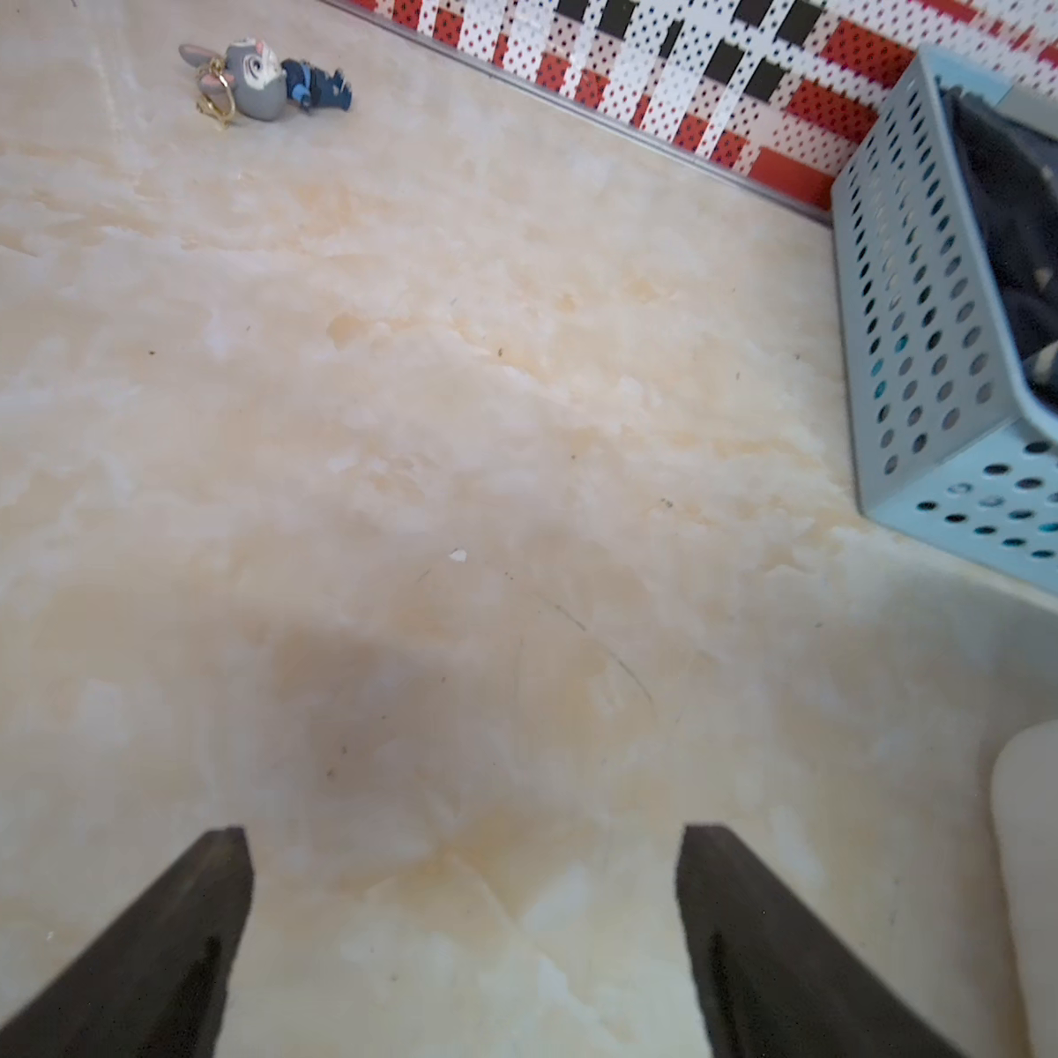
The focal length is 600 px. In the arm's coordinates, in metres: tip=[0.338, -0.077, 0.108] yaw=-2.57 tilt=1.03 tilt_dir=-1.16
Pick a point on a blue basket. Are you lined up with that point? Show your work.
Blue basket: at (985, 475)
Going straight down, the gripper lands at: (381, 880)
Offset right in the image ≈ 0.227 m
Offset up in the image ≈ 0.132 m
Image right, in the arm's axes = (cos(yaw), sin(yaw)) = (cos(-2.57), sin(-2.57)) = (-0.841, -0.541)
Image up, in the arm's axes = (-sin(yaw), cos(yaw)) = (0.541, -0.841)
Move = offset right × image right + offset up × image up = 0.227 × (-0.841, -0.541) + 0.132 × (0.541, -0.841) = (-0.119, -0.234) m
Target = tip + move = (0.338, -0.077) + (-0.119, -0.234) = (0.219, -0.311) m
Length of the move = √((-0.119)² + (-0.234)²) = 0.263 m
Lined up (within 0.02 m)? 0.263 ≥ 0.02, so no
